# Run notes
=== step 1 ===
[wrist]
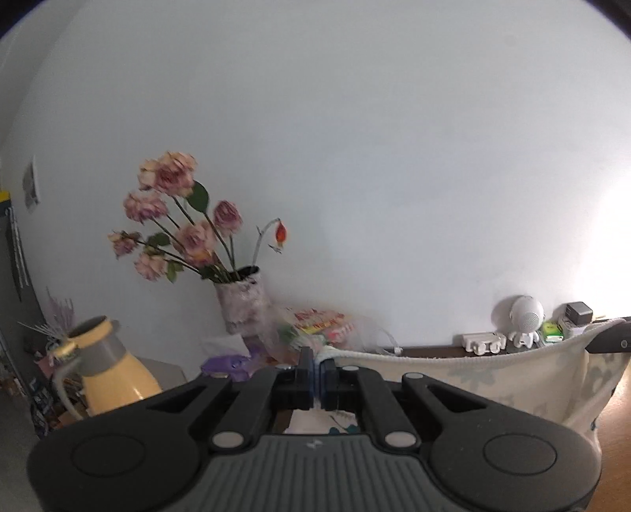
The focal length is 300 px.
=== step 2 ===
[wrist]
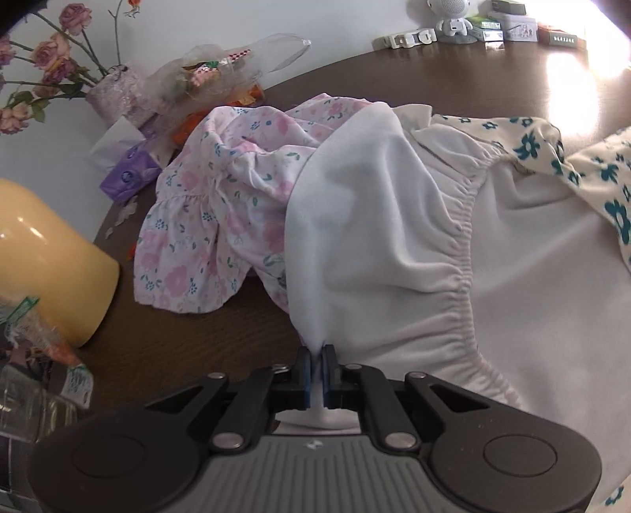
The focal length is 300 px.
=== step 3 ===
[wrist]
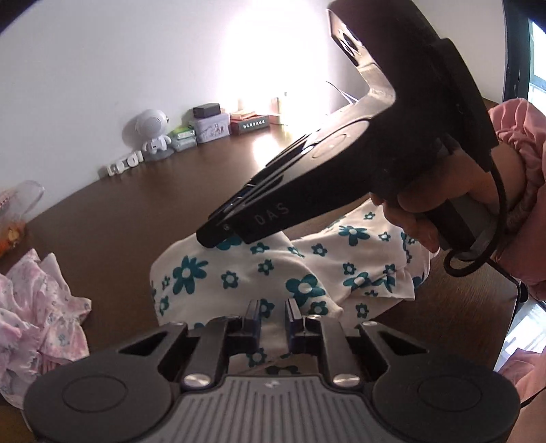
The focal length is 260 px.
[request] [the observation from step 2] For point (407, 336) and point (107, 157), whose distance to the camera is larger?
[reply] point (107, 157)
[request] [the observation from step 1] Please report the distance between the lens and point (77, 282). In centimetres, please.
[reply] Estimated at 122.7 cm.
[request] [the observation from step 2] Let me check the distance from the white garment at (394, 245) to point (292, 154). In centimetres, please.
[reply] Just about 8.3 cm.
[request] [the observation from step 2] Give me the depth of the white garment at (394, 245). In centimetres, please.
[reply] About 14.2 cm from the camera.
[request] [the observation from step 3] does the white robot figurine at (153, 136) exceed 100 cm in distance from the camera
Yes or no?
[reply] No.
